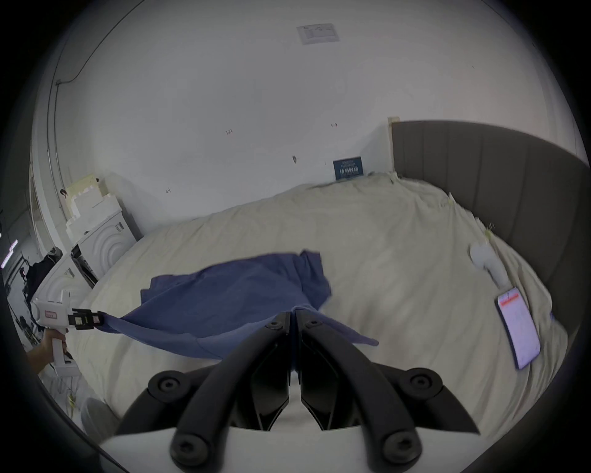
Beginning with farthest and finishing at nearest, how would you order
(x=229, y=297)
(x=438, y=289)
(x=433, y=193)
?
(x=433, y=193) > (x=229, y=297) > (x=438, y=289)

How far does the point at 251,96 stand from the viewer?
2.557 ft

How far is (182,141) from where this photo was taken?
35.56 inches

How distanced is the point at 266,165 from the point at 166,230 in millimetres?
884

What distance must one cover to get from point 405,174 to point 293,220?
2.064ft

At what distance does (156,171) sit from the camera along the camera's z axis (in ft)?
3.293

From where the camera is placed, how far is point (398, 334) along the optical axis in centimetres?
22.4

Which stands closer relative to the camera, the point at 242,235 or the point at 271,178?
the point at 242,235

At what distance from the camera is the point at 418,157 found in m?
0.587

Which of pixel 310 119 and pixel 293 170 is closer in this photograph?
pixel 310 119

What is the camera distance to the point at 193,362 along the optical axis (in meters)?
0.251

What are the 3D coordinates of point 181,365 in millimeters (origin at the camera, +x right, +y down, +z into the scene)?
(-237, 267, 245)

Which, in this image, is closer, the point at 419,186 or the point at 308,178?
the point at 419,186

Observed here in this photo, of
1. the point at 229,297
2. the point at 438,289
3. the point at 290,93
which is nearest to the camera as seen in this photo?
the point at 438,289

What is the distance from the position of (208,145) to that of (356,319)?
1185 millimetres

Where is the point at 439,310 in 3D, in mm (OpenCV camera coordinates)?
(254, 130, 223)

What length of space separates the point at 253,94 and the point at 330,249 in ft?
3.197

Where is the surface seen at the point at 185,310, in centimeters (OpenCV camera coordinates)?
(-27.4, 18.3, 35.5)

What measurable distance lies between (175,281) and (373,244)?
0.602 m

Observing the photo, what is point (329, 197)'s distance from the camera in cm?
75.0

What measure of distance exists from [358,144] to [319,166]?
0.274m

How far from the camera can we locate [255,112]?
83.2cm

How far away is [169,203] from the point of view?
114.4 cm
